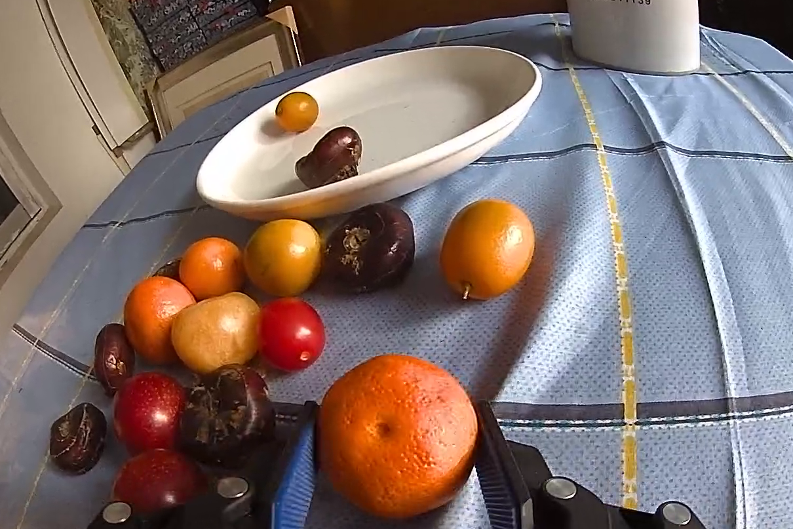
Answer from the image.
width (the orange near <397, 420>) - 4.2 centimeters.
the white plate camera depth - 28.5 centimeters.
distance from camera to the orange near <397, 420> - 9.8 centimeters.
measured distance the orange near <397, 420> to the white plate near <426, 113> - 26.0 centimeters.
the dark purple-brown fruit near <77, 435> camera distance - 15.4 centimeters.
